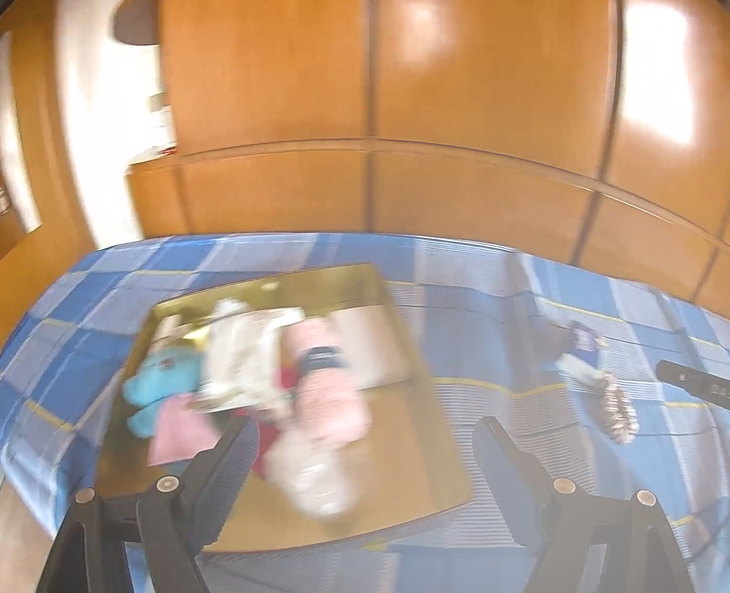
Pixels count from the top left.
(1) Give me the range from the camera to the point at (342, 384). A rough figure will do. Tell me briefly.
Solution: Somewhere near 233 millimetres.
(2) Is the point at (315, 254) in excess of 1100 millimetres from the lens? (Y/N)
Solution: N.
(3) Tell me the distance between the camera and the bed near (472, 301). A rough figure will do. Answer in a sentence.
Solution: The camera is 377 millimetres from the bed near (472, 301).
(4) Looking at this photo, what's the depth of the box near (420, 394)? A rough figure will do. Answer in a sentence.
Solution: I'd estimate 252 millimetres.
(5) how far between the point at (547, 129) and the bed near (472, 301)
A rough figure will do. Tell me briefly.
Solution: Straight line: 294 millimetres.
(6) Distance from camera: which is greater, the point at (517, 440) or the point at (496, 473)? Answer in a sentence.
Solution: The point at (517, 440), it's more distant.
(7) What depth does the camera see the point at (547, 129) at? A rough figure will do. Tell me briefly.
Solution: About 371 millimetres.
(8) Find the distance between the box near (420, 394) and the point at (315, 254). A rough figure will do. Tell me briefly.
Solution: Around 281 millimetres.
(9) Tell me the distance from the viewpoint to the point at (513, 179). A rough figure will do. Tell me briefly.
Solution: 433 millimetres from the camera.
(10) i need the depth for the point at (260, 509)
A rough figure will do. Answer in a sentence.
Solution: The depth is 189 millimetres.
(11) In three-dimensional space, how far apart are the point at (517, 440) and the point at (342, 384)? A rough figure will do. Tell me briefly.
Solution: Somewhere around 160 millimetres.
